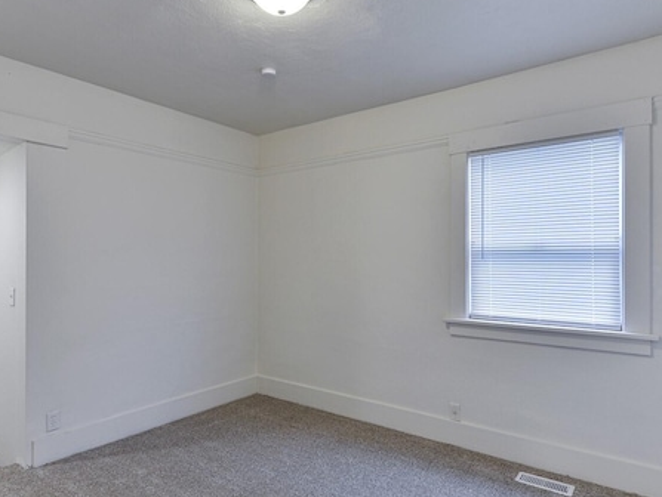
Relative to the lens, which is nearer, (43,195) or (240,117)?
(43,195)

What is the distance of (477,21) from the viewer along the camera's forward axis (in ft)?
8.09

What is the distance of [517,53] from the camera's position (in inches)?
113

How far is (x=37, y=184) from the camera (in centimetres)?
277

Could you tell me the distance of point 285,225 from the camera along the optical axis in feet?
14.1

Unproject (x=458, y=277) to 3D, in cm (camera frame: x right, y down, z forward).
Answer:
(90, 21, 333)

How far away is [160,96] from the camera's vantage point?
133 inches

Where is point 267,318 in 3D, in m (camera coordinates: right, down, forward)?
(-0.64, 0.70, 4.39)

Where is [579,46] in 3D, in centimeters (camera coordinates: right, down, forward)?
(144, -118, 282)

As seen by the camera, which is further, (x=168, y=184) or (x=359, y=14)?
(x=168, y=184)

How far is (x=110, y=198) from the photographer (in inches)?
126

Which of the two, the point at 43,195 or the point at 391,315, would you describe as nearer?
the point at 43,195

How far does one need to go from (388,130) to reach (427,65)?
0.76m

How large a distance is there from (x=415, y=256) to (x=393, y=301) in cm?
40

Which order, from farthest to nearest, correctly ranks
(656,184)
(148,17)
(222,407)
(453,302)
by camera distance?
(222,407) > (453,302) > (656,184) > (148,17)

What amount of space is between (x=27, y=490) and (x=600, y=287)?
3.58 metres

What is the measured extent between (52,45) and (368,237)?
8.38 feet

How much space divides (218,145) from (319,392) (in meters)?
2.43

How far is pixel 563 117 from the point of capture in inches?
117

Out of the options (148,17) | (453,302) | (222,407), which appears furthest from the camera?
(222,407)

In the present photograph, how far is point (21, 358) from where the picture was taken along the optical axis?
2682 mm

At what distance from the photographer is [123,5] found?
2153mm

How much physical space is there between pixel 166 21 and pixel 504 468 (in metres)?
3.33
